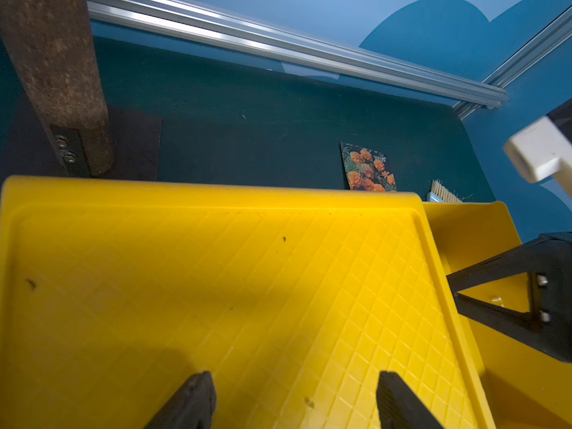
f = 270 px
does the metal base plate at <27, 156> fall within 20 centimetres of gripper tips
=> no
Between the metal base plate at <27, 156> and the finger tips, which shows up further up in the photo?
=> the metal base plate at <27, 156>
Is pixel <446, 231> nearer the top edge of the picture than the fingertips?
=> yes
